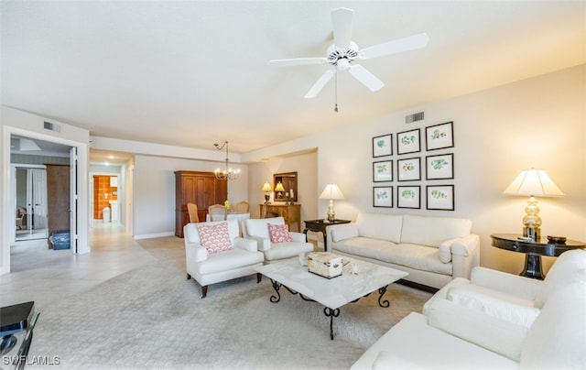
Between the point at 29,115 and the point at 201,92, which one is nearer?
the point at 201,92

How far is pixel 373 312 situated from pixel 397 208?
2.17 metres

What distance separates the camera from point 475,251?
2982mm

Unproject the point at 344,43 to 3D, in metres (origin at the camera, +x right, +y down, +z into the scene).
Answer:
(0.39, -1.06, 1.80)

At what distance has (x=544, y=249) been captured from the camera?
2.39m

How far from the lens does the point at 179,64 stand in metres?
2.52

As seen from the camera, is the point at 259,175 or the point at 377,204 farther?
the point at 259,175

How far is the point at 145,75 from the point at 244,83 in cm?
110

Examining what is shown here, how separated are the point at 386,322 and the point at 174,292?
2494mm

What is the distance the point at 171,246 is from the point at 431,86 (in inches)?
233

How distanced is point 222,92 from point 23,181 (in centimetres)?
813

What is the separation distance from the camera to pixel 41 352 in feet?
6.23

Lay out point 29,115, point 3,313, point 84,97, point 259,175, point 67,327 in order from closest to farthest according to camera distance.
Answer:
point 3,313 < point 67,327 < point 84,97 < point 29,115 < point 259,175

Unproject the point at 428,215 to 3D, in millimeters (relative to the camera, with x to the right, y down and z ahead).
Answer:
(2144, 487, 3828)

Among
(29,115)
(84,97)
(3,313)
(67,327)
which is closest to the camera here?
(3,313)

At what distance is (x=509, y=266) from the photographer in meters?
3.11

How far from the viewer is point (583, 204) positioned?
263 centimetres

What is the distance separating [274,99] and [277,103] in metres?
0.19

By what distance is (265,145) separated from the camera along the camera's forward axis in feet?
22.1

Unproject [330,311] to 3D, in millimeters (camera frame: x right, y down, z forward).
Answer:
(318, 1087, 2066)

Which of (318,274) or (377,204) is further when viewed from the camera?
(377,204)

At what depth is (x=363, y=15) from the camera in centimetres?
184

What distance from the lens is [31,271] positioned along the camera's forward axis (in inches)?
151
